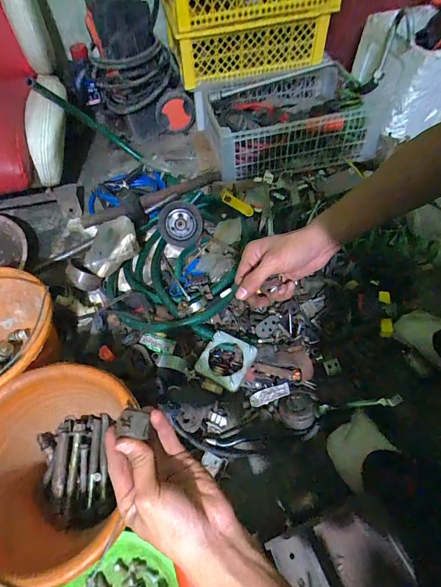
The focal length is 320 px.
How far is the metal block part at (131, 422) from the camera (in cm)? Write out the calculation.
Endpoints: (114, 426), (151, 426)
Real size: about 3.2 cm
Apparent size = 151 - 114 = 37 px
Distance = focal length * real size / apparent size = 320 * 3.2 / 37 = 27.7 cm
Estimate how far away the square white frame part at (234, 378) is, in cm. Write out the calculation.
Endpoints: (240, 339), (214, 382)
Real size: about 8.9 cm
Apparent size = sqrt((240 - 214)^2 + (382 - 339)^2) = 50 px
Distance = focal length * real size / apparent size = 320 * 8.9 / 50 = 57.0 cm
